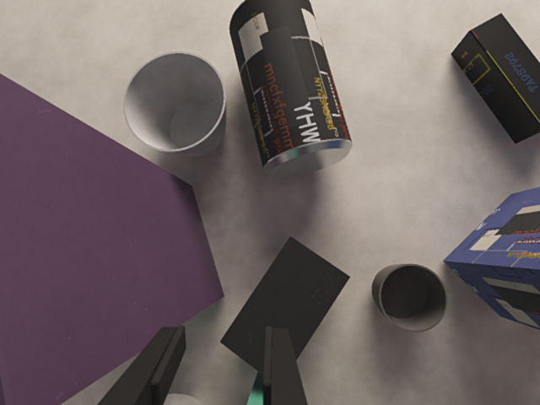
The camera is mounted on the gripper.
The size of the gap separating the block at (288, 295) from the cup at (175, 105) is 88 millimeters.
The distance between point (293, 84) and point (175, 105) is 117 millimeters.
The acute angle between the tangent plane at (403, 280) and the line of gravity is 90°.
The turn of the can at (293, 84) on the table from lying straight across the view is 76°.
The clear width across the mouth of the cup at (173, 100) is 71 millimeters.
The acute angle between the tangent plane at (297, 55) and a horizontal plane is 15°.
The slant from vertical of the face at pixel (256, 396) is 0°.
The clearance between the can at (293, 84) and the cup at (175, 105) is 15 millimeters.
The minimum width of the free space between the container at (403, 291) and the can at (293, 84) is 85 millimeters.
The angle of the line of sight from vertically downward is 9°.
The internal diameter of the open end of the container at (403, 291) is 42 millimeters.
